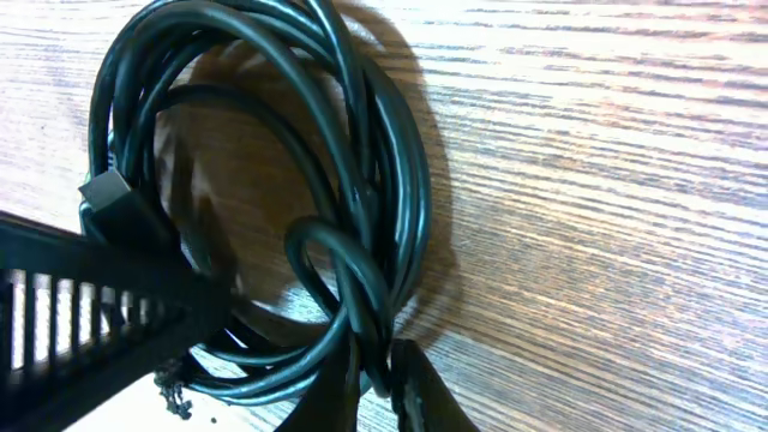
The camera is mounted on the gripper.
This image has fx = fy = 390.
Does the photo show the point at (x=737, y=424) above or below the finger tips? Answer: The point at (x=737, y=424) appears below the finger tips in the photo.
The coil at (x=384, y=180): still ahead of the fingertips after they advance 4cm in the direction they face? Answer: Nope.
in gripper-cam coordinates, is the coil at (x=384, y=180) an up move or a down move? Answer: Up, in the camera frame.
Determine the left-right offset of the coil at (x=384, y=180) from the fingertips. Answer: It's 0.1cm right.
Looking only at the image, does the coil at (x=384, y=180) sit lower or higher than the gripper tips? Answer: The coil at (x=384, y=180) is higher in the image.
